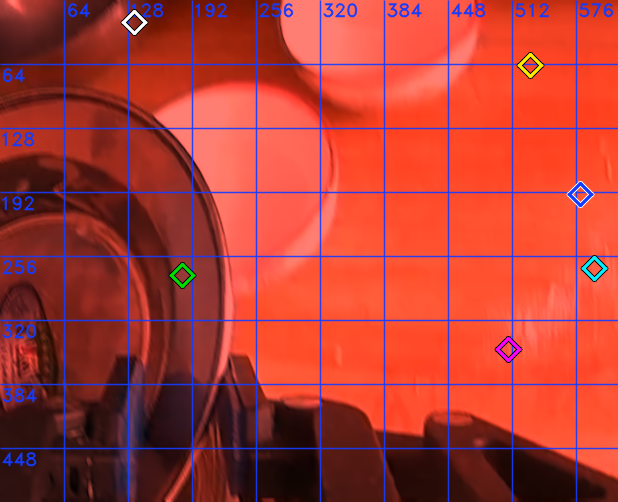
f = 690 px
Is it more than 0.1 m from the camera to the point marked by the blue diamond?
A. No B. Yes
B
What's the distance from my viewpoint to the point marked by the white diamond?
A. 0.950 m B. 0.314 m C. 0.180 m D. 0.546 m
B
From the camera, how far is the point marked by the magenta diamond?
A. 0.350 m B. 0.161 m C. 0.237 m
C
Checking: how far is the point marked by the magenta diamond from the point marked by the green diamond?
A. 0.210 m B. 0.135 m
B
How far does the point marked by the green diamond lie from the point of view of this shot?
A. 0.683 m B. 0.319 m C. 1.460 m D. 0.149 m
D
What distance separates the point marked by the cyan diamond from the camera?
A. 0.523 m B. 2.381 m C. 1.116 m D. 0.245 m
D
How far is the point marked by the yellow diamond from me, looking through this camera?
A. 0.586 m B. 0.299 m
B
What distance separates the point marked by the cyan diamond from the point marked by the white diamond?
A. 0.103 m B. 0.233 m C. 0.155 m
B
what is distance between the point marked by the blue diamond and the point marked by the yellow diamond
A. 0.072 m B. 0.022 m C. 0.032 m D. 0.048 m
A
